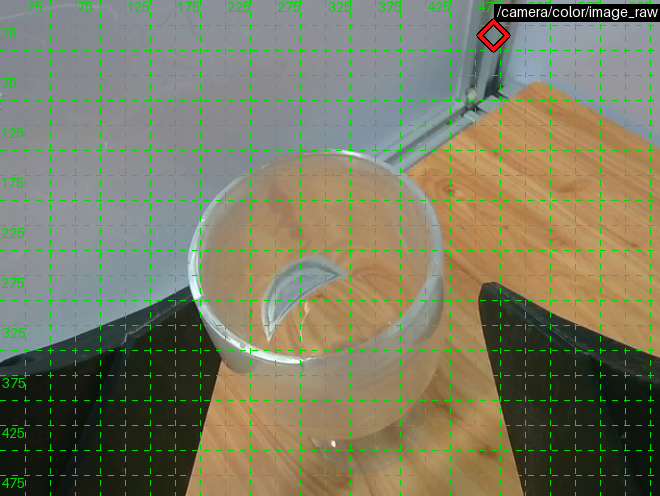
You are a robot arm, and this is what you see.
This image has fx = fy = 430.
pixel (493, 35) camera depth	38.1 cm
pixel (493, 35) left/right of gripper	right
